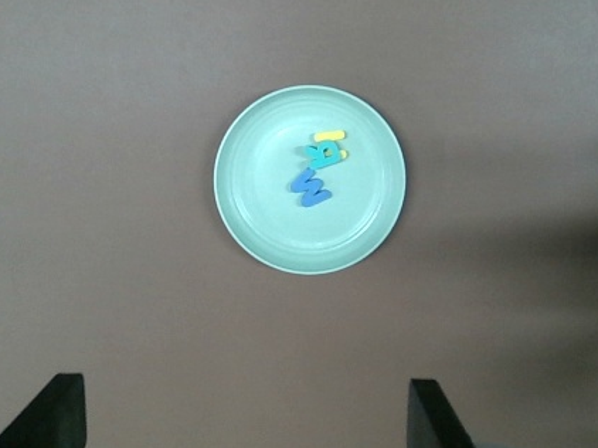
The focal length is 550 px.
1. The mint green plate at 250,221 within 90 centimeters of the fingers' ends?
yes
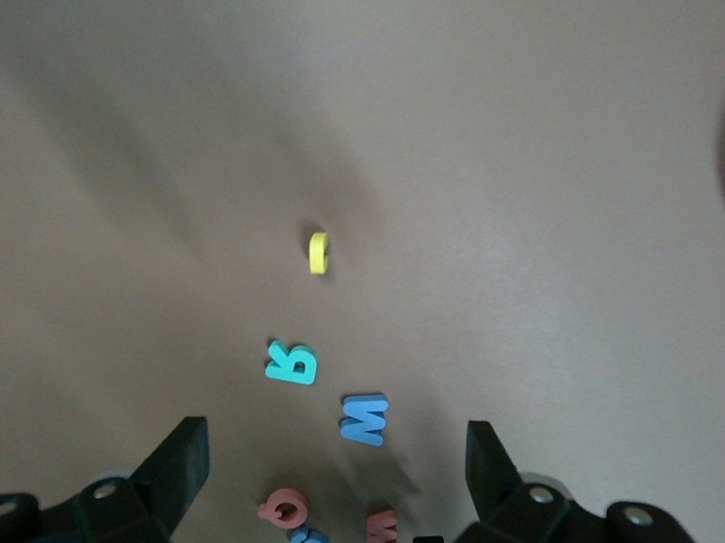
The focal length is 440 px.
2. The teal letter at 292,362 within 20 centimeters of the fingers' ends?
yes
